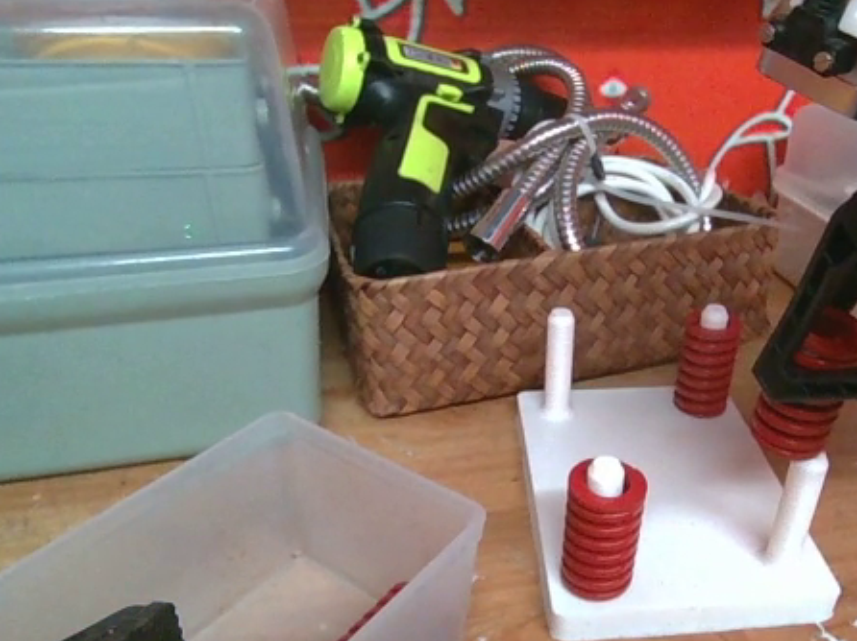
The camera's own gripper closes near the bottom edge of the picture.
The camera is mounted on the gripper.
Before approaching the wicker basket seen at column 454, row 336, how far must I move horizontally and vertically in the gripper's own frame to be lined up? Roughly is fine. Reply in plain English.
Aligning the claw with the wicker basket seen at column 454, row 336 in the end effector's frame takes 5 cm left and 8 cm down.
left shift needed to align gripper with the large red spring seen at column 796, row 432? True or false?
False.
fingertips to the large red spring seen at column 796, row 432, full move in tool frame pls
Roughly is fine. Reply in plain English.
Move the gripper 9 cm right, 7 cm down and 17 cm forward.
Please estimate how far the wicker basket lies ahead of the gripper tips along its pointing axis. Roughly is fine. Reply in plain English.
Roughly 30 cm ahead of the tips.
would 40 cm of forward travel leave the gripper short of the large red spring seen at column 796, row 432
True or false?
False.
